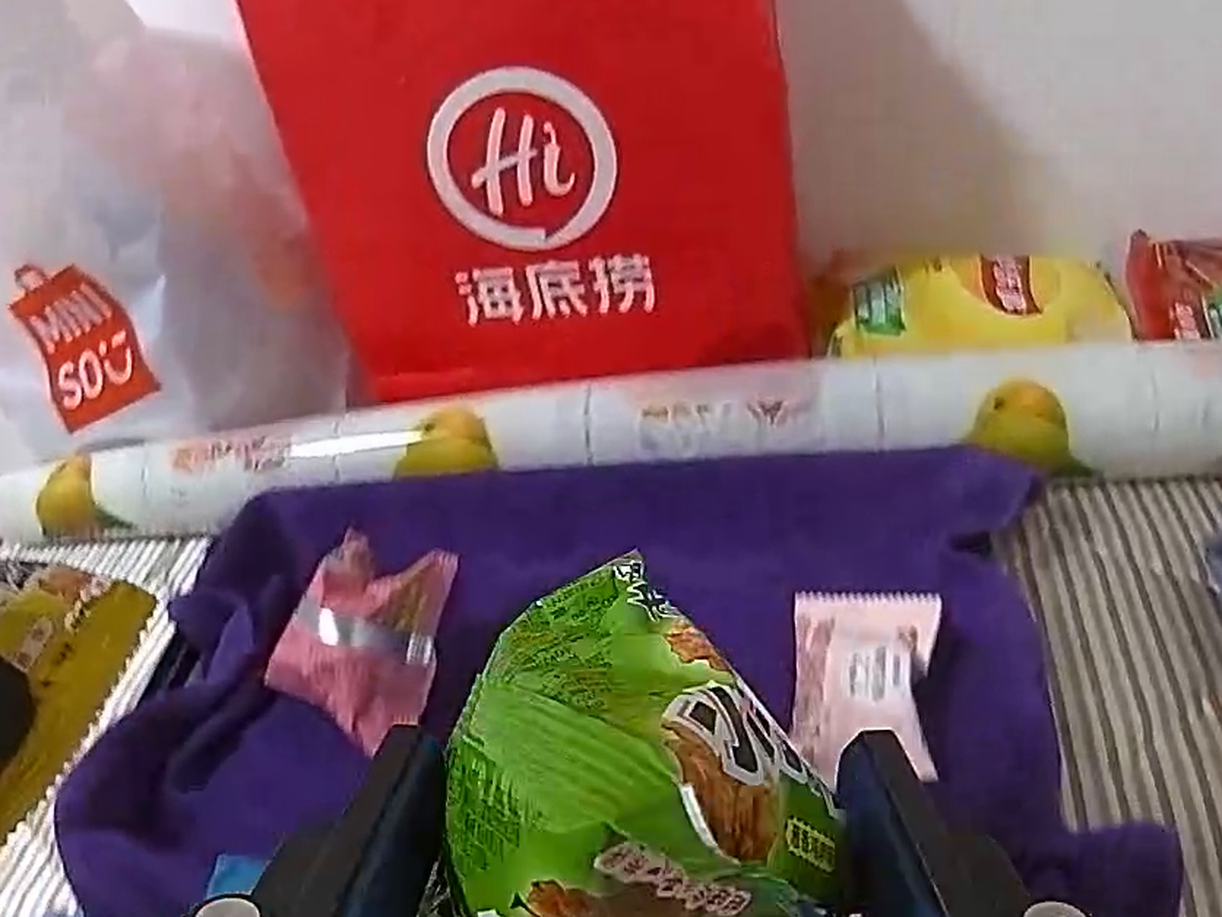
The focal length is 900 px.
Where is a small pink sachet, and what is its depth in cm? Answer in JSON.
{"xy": [351, 654], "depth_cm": 30.1}
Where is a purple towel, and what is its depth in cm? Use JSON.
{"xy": [214, 765], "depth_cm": 32.2}
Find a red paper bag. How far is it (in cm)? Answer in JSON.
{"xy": [531, 98], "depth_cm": 34.5}
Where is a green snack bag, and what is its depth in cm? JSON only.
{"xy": [643, 846], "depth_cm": 8.4}
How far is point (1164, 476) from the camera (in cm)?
36.5
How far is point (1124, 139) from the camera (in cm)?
43.2
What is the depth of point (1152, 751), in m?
0.271
